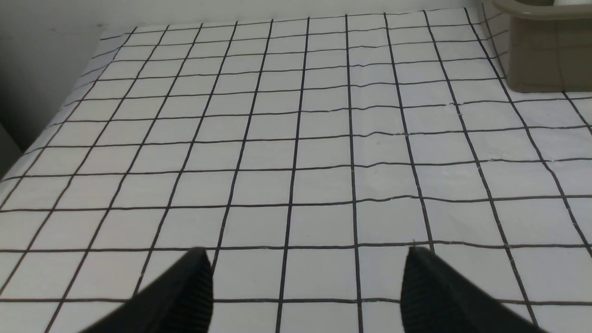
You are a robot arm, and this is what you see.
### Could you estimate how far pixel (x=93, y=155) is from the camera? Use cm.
38.8 cm.

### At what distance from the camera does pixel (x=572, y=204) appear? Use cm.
28.9 cm.

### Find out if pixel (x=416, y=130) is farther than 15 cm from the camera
Yep.

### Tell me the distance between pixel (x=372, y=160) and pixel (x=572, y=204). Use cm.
14.2 cm.

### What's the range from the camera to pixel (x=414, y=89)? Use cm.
41.0 cm.

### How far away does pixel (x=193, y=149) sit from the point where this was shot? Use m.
0.379 m.

